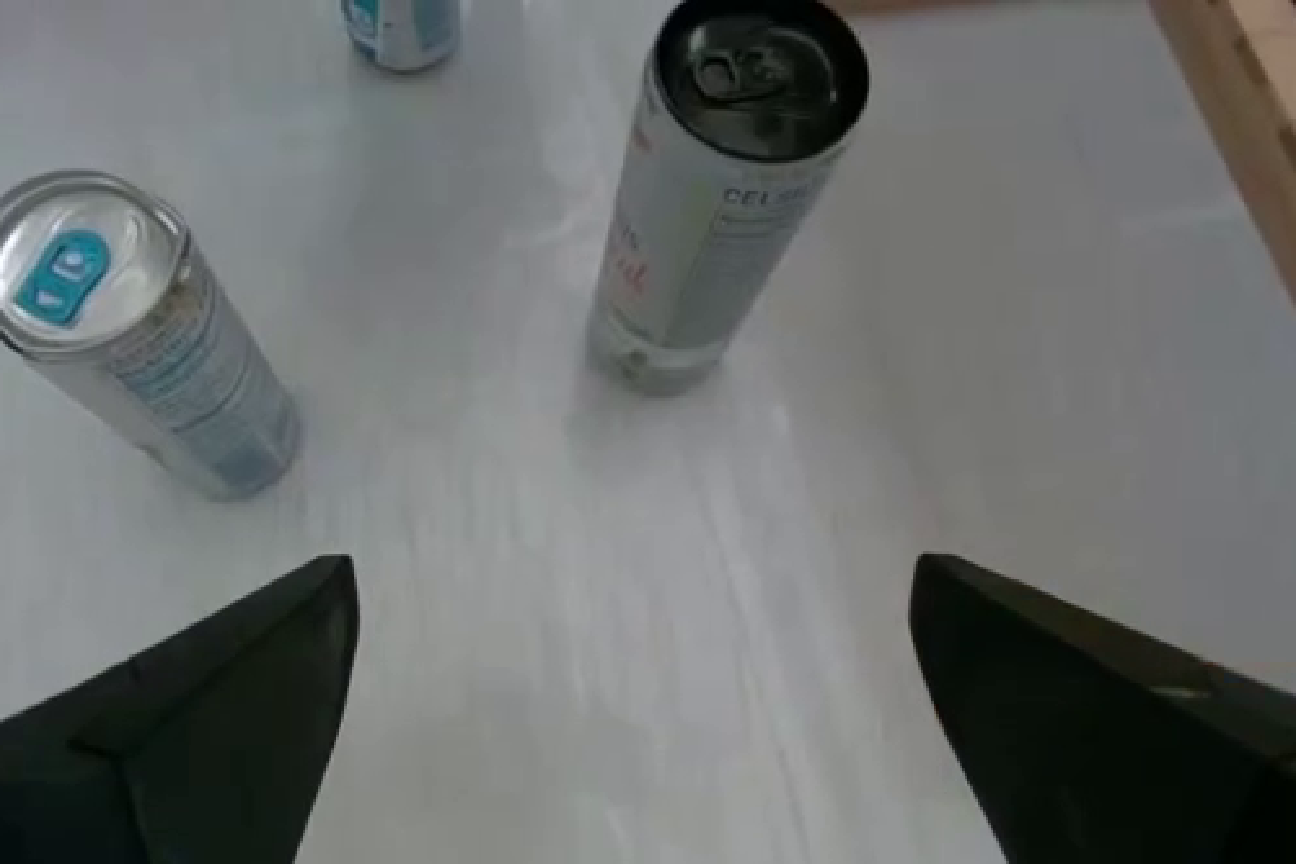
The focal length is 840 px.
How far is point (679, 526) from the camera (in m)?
0.336
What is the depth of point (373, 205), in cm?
36.9
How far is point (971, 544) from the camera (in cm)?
34.0
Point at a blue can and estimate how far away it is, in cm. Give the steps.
Location: (420, 37)
Edges: (350, 36), (456, 36)
Size in the image = 456 - 350 = 106 px
Physical size ~ 4.6 cm
Depth = focal length * physical size / size in the image = 840 * 4.6 / 106 = 36.5 cm
